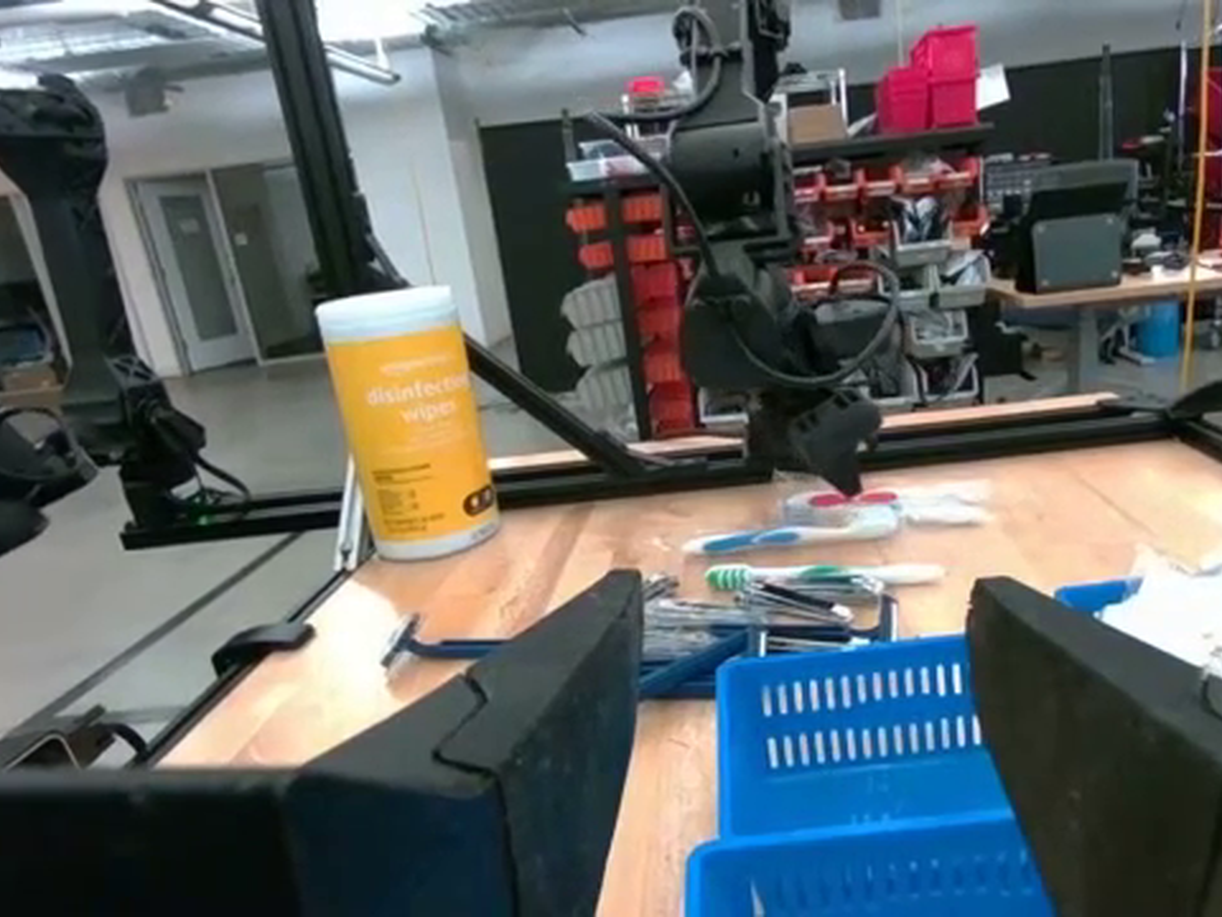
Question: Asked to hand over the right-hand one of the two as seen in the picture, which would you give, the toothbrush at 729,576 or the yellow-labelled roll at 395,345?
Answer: the toothbrush

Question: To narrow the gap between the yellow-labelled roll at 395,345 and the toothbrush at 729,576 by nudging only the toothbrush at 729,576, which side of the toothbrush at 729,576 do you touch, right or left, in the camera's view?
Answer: right

